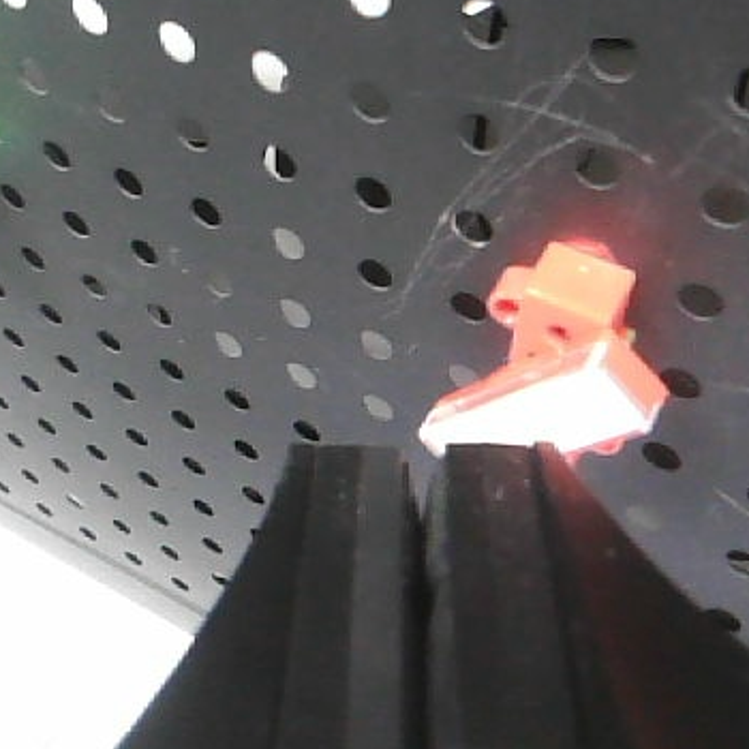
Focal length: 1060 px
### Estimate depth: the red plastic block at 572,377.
around 0.150 m

